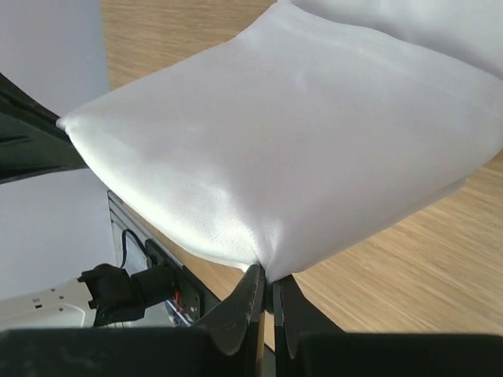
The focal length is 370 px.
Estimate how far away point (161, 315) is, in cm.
75.5
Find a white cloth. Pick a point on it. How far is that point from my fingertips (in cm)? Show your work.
Where the fingertips would meet: pixel (269, 271), depth: about 14.9 cm
White cloth: pixel (290, 141), depth: about 18.2 cm
Ahead = object depth - fingertip depth = 18.2 - 14.9 = 3.3 cm
Right of the fingertips: about 1.0 cm
Down from the fingertips: about -6.0 cm
Distance = sqrt(ahead^2 + right^2 + down^2) = sqrt(3.3^2 + 1.0^2 + (-6.0)^2) = 6.9 cm
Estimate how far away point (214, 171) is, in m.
0.173
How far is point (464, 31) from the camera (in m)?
0.202
